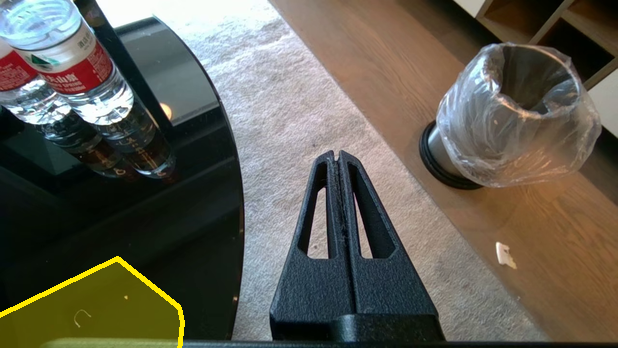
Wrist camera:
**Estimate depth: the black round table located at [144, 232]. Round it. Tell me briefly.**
Estimated at 33 cm.

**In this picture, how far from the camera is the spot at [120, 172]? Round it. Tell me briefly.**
Maybe 36 cm.

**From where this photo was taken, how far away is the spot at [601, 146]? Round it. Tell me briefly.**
It's about 93 cm away.

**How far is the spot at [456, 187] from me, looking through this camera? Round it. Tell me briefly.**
I'd estimate 85 cm.

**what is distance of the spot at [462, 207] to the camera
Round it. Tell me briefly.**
I'd say 83 cm.

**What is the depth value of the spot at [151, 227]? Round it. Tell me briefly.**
About 34 cm.

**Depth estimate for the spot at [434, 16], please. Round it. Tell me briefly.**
The depth is 116 cm.

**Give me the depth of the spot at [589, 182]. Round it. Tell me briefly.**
88 cm from the camera.

